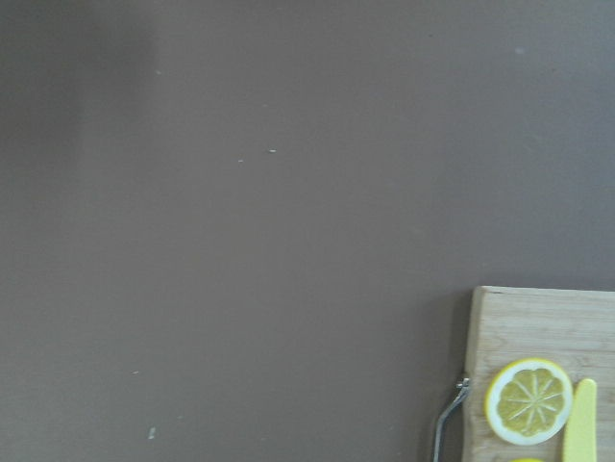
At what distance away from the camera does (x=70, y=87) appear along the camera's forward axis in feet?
0.961

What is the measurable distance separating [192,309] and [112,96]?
0.494 ft

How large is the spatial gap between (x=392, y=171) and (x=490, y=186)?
6.9cm

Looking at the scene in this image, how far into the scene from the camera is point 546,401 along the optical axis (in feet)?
0.973

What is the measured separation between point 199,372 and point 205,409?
0.089 ft

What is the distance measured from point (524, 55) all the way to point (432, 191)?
11.0 cm

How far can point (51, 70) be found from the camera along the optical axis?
29.2cm

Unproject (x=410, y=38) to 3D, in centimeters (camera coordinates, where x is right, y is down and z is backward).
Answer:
(6.9, -13.0, -29.8)

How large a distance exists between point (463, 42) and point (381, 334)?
206mm

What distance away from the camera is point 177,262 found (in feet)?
0.994

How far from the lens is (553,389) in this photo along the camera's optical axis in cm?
29.6

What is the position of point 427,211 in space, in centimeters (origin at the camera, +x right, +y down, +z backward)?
(8.2, -1.5, -30.7)

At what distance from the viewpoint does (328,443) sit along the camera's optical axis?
0.315 metres

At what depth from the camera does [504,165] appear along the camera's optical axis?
12.06 inches

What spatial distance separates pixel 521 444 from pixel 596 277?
0.126 meters

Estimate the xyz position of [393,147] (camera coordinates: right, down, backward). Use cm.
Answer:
(5.8, -5.8, -30.3)

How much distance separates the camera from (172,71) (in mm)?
294

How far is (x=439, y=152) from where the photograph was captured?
0.304m
